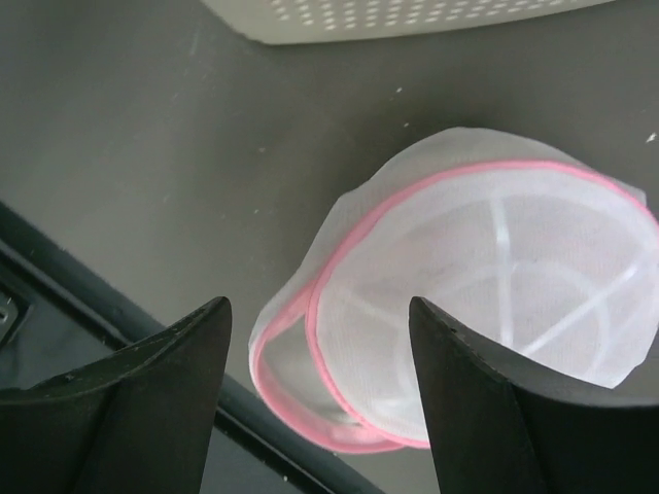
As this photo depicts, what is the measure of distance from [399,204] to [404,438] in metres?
0.122

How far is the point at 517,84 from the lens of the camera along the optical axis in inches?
9.51

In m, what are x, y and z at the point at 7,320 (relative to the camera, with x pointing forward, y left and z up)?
(0.285, 0.230, -0.050)

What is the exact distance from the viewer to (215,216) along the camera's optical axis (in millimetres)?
271

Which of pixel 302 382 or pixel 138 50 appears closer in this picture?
pixel 302 382

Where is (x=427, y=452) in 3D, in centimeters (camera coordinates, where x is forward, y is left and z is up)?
(29.8, -7.3, -15.0)

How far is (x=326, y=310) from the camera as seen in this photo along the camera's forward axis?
166 millimetres

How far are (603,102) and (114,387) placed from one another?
28.9cm

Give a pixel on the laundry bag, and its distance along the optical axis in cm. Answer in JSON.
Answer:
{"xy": [483, 310], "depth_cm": 15.8}

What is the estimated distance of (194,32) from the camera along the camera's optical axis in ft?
0.808

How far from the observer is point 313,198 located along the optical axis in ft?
0.866

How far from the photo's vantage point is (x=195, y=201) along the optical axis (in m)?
0.269

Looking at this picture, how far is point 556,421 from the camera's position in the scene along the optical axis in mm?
55

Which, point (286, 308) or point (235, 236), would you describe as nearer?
point (286, 308)

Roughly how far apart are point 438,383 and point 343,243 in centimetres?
6.6

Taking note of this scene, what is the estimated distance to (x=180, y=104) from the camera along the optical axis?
0.841 ft

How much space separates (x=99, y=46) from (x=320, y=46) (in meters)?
0.141

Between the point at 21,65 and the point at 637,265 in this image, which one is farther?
the point at 21,65
